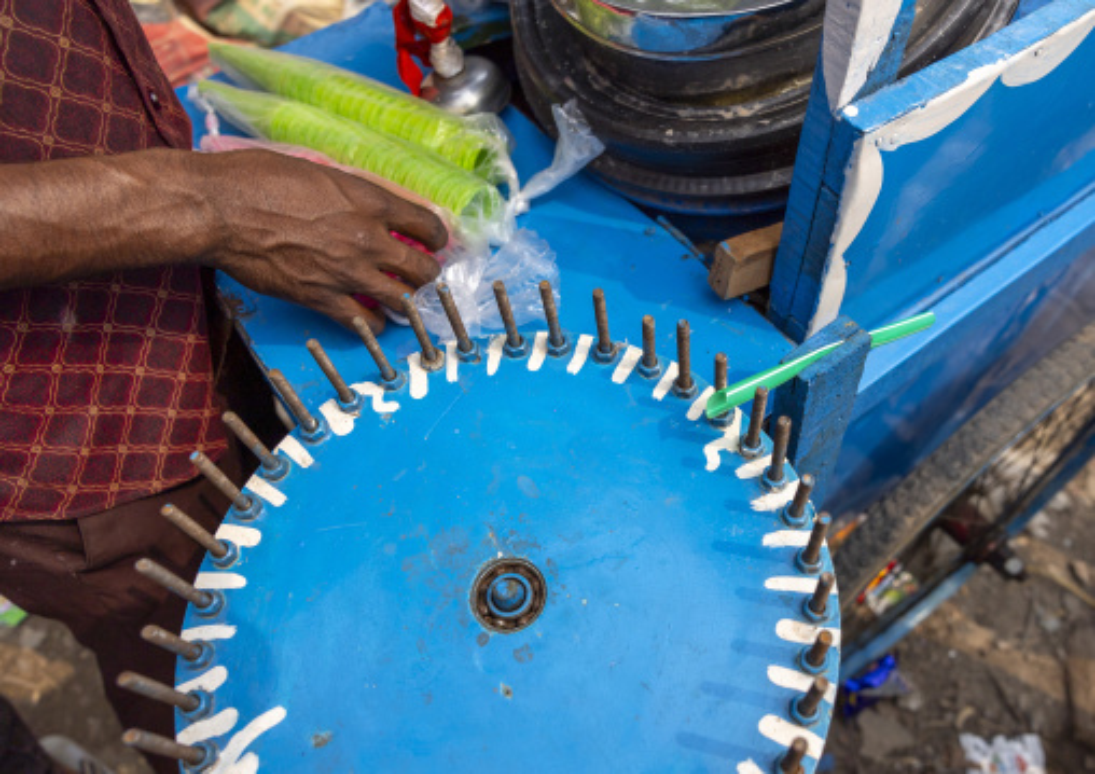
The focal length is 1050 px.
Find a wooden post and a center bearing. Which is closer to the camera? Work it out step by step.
Wooden post: at (822, 399), depth ≈ 75.5 cm
Center bearing: at (509, 596), depth ≈ 66.2 cm
Depths: 66.2 < 75.5
Answer: center bearing
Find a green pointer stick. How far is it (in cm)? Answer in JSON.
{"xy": [807, 361], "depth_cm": 74.1}
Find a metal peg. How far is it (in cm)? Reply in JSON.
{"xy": [158, 690], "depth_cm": 59.4}
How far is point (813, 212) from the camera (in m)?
0.761
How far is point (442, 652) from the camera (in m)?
0.655
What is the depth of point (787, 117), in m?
0.845
